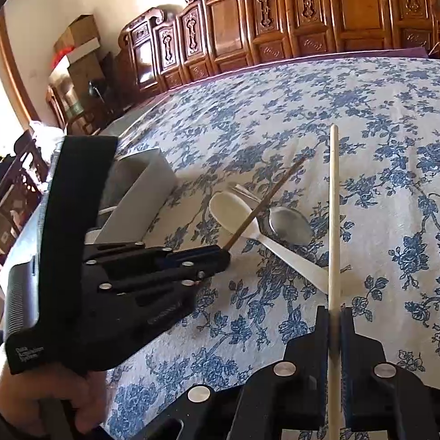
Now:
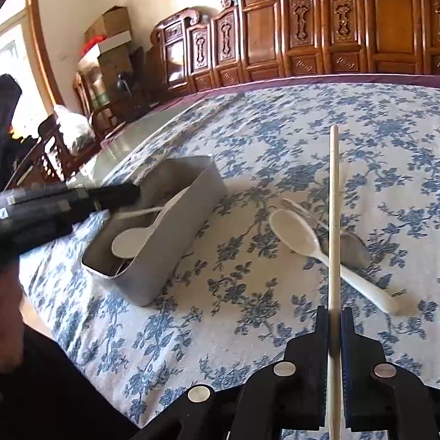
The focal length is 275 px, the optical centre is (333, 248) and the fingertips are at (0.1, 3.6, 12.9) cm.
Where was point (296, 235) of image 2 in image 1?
[234, 217]
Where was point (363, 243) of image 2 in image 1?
[304, 218]
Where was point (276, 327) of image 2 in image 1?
[213, 316]
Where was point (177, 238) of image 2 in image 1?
[128, 234]
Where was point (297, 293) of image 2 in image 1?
[235, 279]
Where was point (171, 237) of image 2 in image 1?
[122, 234]
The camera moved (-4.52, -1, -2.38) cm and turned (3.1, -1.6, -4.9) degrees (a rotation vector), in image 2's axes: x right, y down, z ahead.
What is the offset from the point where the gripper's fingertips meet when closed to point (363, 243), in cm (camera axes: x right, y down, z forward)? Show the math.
Match in image 1: (304, 218)
Lens distortion: small
Without the rotation = (304, 218) rotated by (-3.1, 1.6, 4.9) degrees = (314, 231)
Shift in x = 314 - 363 = -49 px
Pixels from centre = 314 - 333 = -19 px
Depth = (focal length × move right - pixels from centre × move ahead) / shift = (275 × (-4.52) - (-19) × (-2.38)) / (-49) = (-1243 - 45.22) / (-49) = -1288.22 / (-49) = 26.3 cm
Right of the camera = (x - centre x) × depth / focal length = (363 - 333) × 26.3 / 275 = 2.9 cm
Down from the camera = (y - centre y) × depth / focal length = (243 - 248) × 26.3 / 275 = -0.5 cm
From the fingertips = (right, down, depth) - fingertips = (2.9, -0.5, 26.3) - (0.1, 3.6, 12.9) = (2.8, -4.1, 13.4) cm
If I closed now, would that point be between the fingertips? no
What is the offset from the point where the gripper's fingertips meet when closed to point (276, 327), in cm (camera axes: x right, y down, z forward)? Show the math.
Match in image 1: (213, 316)
Lens distortion: too large to triangulate
Estimated depth ≈ 21.8 cm
Right of the camera ≈ -4.8 cm
Down from the camera ≈ 6.5 cm
From the fingertips = (right, down, depth) - fingertips = (-4.8, 6.5, 21.8) - (0.1, 3.6, 12.9) = (-4.9, 2.9, 8.9) cm
If I closed now, would that point be between the fingertips? no
